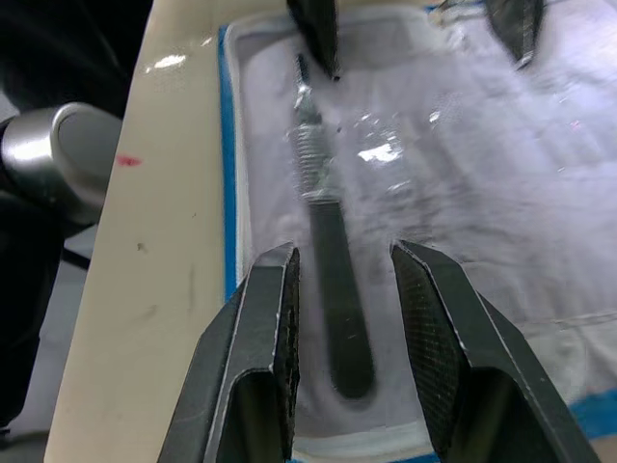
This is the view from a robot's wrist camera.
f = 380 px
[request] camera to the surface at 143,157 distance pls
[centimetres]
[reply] The surface at 143,157 sits about 13.1 cm away.
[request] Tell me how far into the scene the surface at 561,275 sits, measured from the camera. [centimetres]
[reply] Close to 10.3 cm.
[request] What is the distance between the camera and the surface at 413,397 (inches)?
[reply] Estimated at 3.4 in.
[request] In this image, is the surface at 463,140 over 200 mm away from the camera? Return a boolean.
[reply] False
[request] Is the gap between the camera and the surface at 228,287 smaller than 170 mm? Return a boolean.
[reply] True
